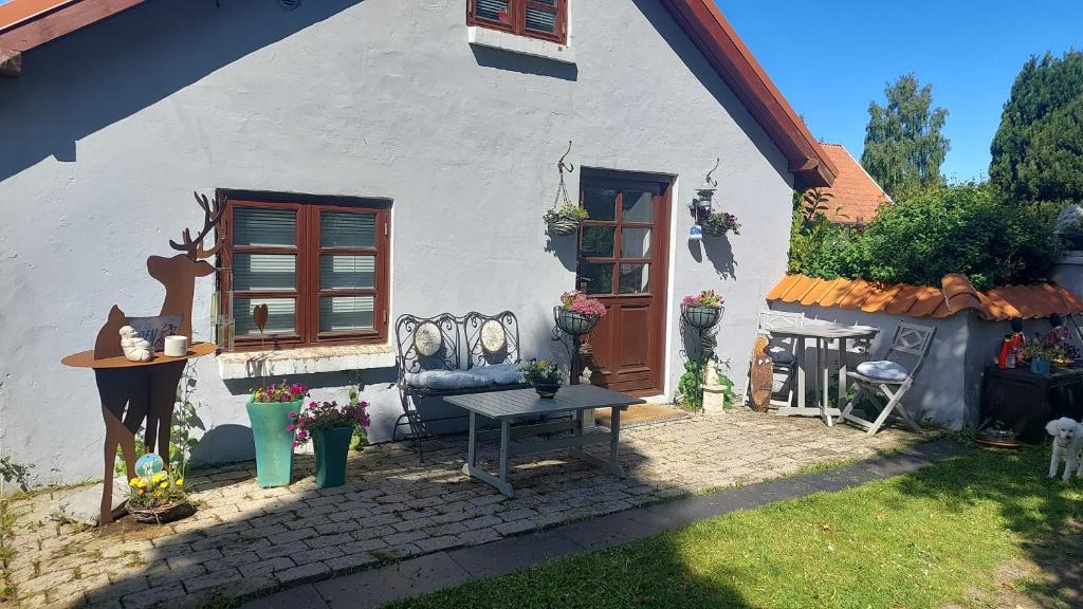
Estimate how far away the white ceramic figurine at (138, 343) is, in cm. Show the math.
Edges: (119, 331), (151, 357)
True span ≈ 26.6 cm
Apparent span = √((151 − 119)² + (357 − 331)²) = 41 px
Focal length ≈ 720 px
Depth = focal length × true span / apparent span = 720 × 26.6 / 41 = 467.1 cm
